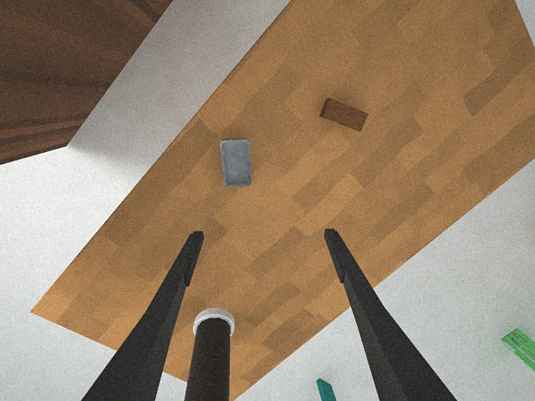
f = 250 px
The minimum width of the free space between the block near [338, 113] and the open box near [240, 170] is 5.0 inches.
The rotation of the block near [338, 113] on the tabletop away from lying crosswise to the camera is 19°.
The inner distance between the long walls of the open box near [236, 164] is 1.6 inches.
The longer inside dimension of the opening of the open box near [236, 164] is 2.9 inches.
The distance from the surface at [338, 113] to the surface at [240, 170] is 7.4 inches.
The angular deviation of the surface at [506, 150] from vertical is 90°.
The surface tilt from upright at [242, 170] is 90°.
